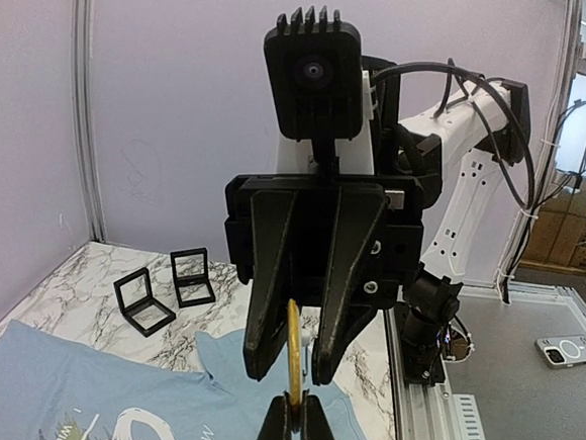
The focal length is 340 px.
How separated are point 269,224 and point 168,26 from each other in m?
0.651

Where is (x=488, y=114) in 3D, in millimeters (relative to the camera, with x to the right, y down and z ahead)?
(221, -121, 332)

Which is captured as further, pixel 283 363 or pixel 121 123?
pixel 121 123

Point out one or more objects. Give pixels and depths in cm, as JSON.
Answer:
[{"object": "round gold-edged brooch", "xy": [294, 353], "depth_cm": 9.8}]

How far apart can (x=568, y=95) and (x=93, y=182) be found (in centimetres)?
108.3

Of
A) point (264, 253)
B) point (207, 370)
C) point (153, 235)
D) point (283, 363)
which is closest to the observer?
point (264, 253)

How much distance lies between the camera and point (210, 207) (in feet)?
2.429

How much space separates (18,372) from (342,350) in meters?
0.551

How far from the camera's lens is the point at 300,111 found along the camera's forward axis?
0.133 meters

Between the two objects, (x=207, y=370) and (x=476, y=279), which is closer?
(x=207, y=370)

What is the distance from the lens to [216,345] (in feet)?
1.615

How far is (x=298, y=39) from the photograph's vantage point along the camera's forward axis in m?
0.112

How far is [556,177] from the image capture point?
56.9cm

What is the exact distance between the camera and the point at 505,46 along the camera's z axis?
50.3cm

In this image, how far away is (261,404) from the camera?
41.0 centimetres

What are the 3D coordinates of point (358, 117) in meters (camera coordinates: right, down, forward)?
(0.027, -0.042, 0.134)

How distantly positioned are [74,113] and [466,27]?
0.850 m

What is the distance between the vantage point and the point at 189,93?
0.645 m
